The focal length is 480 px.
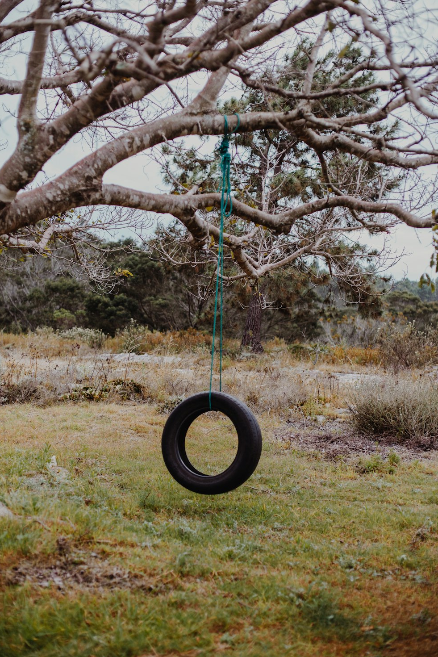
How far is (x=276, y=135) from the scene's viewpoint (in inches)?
482

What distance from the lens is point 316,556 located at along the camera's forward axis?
11.4ft

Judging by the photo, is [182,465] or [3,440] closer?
[182,465]

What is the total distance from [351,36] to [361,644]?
3606 mm

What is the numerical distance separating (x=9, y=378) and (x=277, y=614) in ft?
26.3

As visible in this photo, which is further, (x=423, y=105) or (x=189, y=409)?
(x=189, y=409)

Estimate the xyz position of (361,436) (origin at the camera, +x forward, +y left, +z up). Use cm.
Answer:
(750, -224, -169)

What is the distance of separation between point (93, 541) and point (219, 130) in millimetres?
2963

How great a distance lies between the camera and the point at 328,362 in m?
14.4

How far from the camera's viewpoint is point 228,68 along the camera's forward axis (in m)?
3.37

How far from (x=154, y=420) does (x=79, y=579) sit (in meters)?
5.12

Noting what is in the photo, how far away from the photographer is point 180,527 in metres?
3.72

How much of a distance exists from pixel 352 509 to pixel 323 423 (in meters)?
3.71

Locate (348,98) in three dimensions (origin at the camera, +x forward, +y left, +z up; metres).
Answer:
(8.92, -2.42, 4.31)

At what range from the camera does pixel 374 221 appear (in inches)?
248

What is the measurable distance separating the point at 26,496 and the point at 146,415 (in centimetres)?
464

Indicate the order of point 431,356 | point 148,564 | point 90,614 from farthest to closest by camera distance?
point 431,356 > point 148,564 > point 90,614

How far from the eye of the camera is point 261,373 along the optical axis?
462 inches

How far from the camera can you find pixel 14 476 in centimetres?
429

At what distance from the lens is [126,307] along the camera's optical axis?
2122cm

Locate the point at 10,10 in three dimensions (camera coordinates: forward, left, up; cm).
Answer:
(453, 198, 303)

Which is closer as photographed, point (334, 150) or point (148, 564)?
point (148, 564)

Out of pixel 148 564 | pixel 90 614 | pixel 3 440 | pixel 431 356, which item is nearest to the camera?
pixel 90 614
